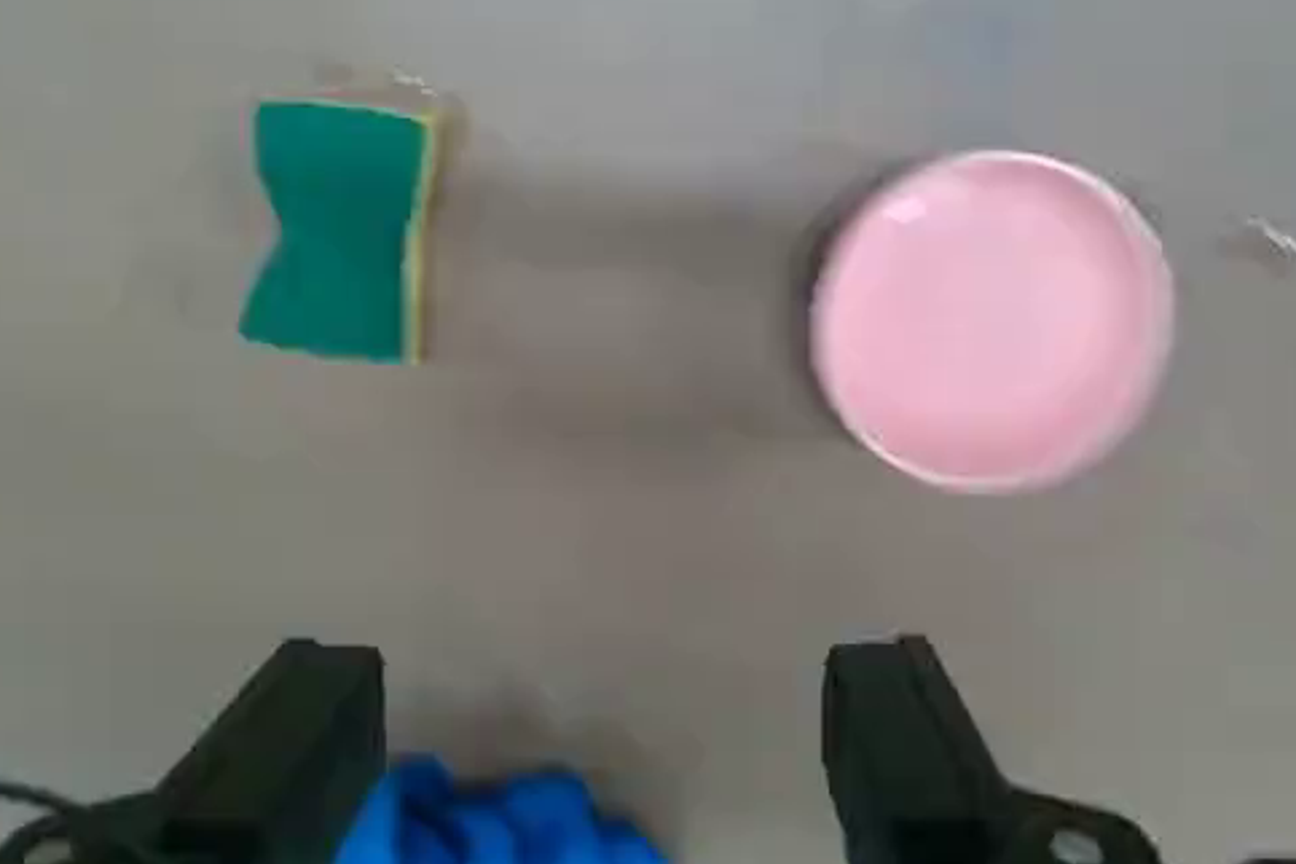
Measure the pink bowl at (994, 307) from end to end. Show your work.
Real span ≈ 14.3 cm
Opposite edges: (835, 241), (1149, 398)
Apparent span = √((1149 − 835)² + (398 − 241)²) = 351 px
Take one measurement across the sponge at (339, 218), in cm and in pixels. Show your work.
Real span ≈ 10.4 cm
Opposite edges: (329, 354), (349, 103)
Apparent span = √((349 − 329)² + (354 − 103)²) = 252 px
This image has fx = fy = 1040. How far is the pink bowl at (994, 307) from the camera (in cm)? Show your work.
Distance = focal length × real span ÷ apparent span = 1040 × 14.3 ÷ 351 = 42.4 cm
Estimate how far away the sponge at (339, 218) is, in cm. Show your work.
Distance = focal length × real span ÷ apparent span = 1040 × 10.4 ÷ 252 = 42.9 cm
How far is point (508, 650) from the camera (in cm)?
50.4
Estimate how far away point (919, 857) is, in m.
0.098
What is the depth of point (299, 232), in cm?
43.3
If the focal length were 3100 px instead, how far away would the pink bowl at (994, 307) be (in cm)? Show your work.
Distance = focal length × real span ÷ apparent span = 3100 × 14.3 ÷ 351 = 126.3 cm
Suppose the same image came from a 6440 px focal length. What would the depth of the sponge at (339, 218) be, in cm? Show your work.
Distance = focal length × real span ÷ apparent span = 6440 × 10.4 ÷ 252 = 265.8 cm
